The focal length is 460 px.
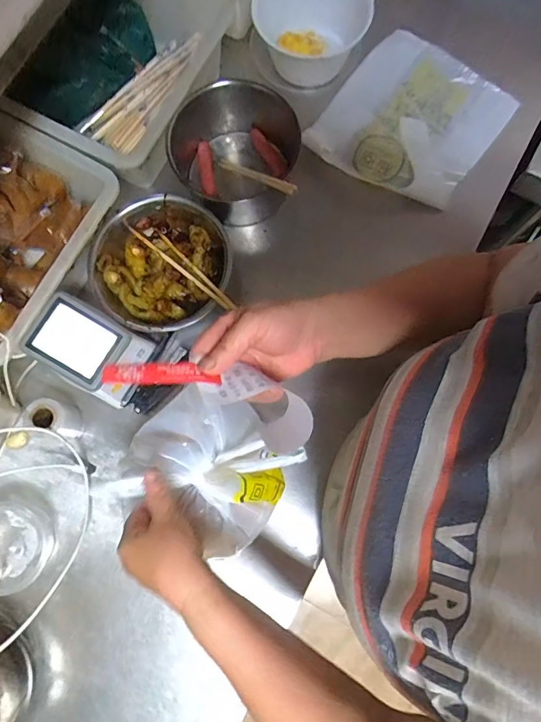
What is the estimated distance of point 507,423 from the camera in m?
0.28

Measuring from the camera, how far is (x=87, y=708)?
554 millimetres

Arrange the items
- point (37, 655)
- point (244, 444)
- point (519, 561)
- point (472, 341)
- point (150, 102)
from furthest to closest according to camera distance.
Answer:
point (150, 102) → point (37, 655) → point (244, 444) → point (472, 341) → point (519, 561)

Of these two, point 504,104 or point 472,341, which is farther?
point 504,104

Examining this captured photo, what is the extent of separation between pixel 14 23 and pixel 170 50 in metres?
0.36

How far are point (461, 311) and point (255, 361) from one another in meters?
0.19

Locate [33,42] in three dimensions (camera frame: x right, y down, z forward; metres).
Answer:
(-0.217, -0.292, 0.418)

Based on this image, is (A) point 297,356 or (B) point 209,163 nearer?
(A) point 297,356

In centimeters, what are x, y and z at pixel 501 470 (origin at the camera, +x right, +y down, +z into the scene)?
(13.9, 6.6, 27.4)

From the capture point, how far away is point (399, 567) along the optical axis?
30.0 centimetres

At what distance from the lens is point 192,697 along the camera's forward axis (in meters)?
0.56

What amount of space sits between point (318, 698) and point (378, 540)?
0.15 meters

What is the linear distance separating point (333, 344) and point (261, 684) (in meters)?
0.28

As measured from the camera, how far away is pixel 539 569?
23.0 centimetres

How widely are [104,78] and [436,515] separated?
68.9 cm

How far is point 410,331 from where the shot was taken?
42.4cm

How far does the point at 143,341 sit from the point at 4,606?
0.38 m

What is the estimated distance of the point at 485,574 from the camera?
25.4 centimetres

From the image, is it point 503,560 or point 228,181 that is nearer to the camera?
point 503,560

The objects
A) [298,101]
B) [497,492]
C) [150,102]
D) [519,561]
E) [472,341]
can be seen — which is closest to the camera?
[519,561]

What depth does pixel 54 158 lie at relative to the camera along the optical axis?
1.908 ft

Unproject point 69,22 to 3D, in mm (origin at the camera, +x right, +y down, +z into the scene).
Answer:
(-245, -412, 556)

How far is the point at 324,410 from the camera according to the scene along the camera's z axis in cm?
62.5
